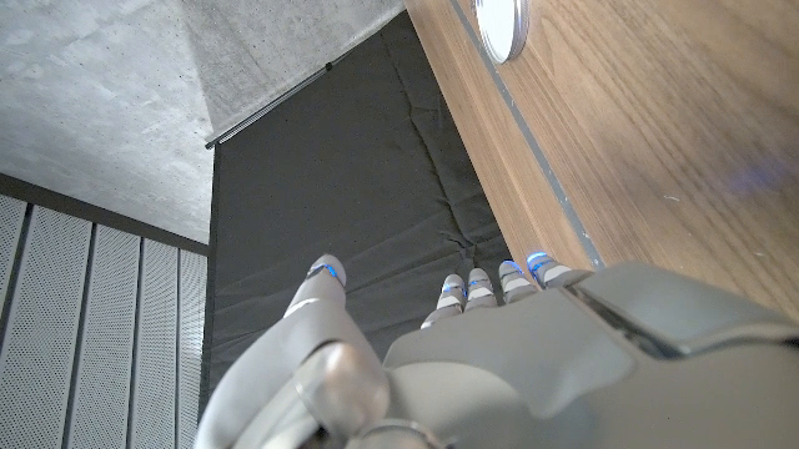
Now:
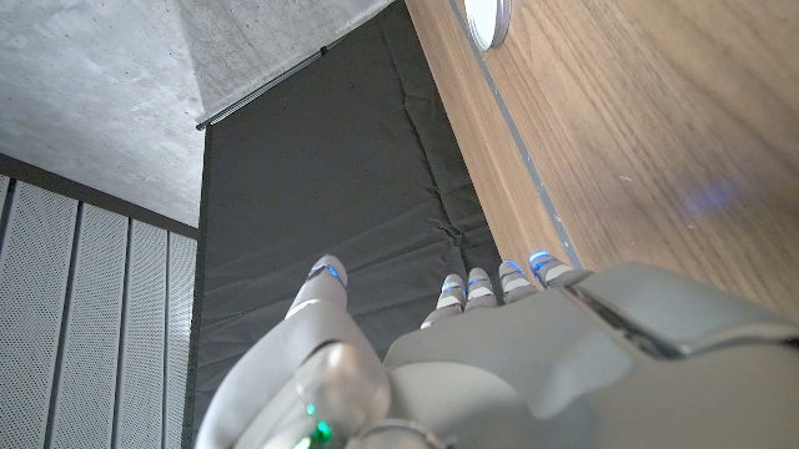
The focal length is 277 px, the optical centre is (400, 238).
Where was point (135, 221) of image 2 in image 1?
[147, 240]
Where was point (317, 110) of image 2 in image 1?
[324, 125]
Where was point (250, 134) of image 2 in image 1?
[258, 151]
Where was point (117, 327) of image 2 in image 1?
[130, 342]
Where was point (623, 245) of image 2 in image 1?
[668, 267]
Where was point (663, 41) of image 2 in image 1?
[721, 53]
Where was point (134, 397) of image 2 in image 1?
[146, 416]
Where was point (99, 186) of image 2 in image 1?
[112, 207]
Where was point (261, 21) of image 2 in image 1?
[267, 41]
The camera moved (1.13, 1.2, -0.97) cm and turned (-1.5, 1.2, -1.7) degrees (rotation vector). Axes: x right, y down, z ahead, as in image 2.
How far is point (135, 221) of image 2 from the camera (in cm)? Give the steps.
In image 1: (147, 240)
Lens distortion: small
With the camera's turn undone = (147, 240) rotated by (1.5, -1.2, 1.7) degrees = (136, 225)
Shift in y = 225 - 221 = 4 px, too small to triangulate
Estimated depth ≈ 141.5 cm
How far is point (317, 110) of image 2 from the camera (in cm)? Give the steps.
In image 1: (324, 125)
Lens distortion: small, but non-square pixels can throw off triangulation
Estimated depth ≈ 90.8 cm
